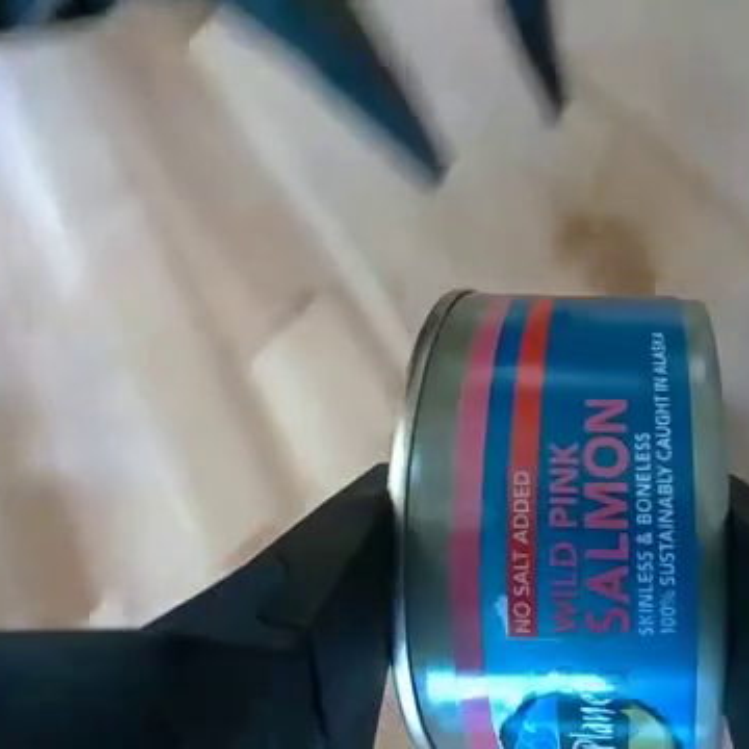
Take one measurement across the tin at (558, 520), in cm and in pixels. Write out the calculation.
Actual size ≈ 4.0 cm
Endpoints: (398, 520), (725, 520)
Size in the image = 725 - 398 = 327 px
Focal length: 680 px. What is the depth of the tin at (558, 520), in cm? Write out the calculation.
Depth = focal length × actual size / size in the image = 680 × 4.0 / 327 = 8.3 cm
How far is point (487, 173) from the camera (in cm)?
20.1
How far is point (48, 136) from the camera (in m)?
0.300
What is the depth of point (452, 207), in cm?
20.4
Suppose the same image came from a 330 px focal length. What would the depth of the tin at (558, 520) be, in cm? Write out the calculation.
Depth = focal length × actual size / size in the image = 330 × 4.0 / 327 = 4.0 cm
